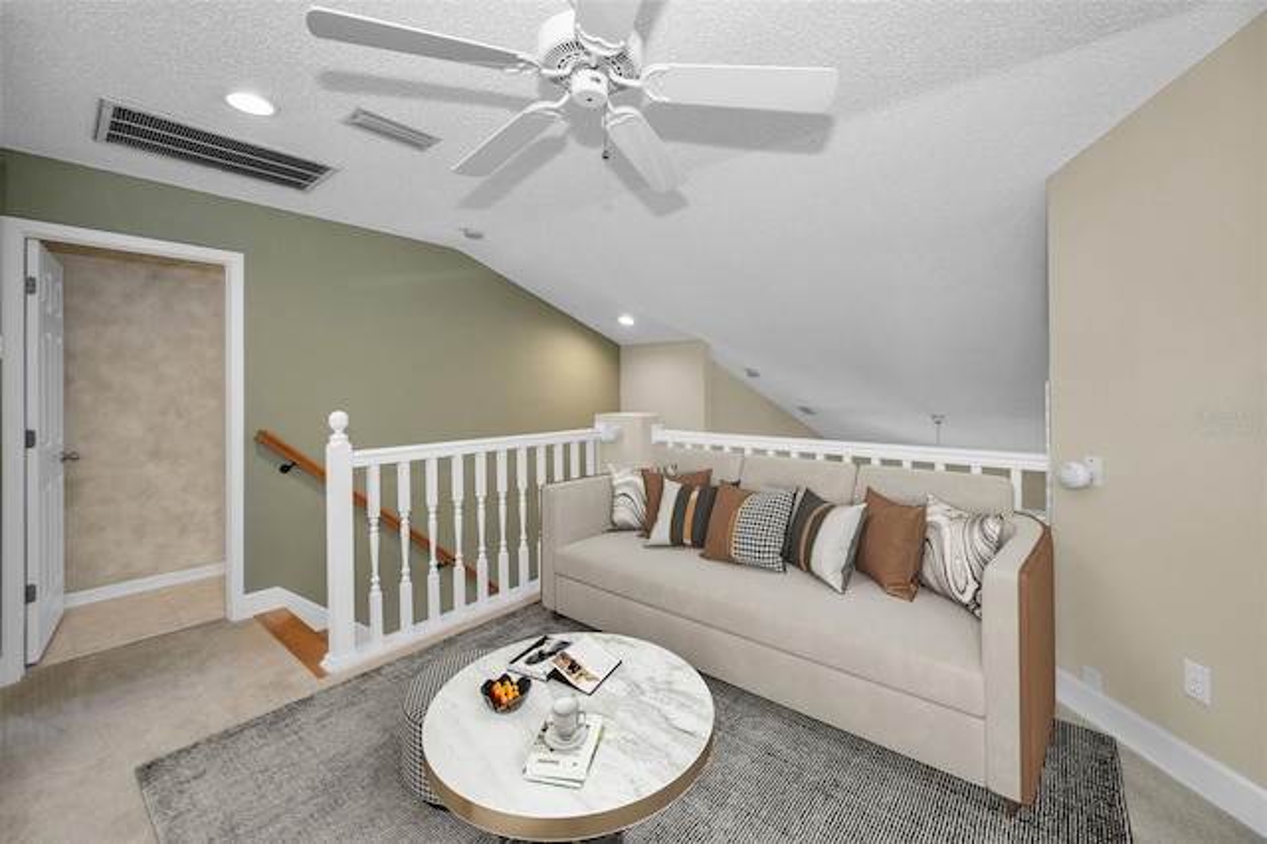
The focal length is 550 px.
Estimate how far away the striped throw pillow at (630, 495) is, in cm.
305.9
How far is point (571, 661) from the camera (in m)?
1.71
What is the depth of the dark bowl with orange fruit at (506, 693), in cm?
148.4
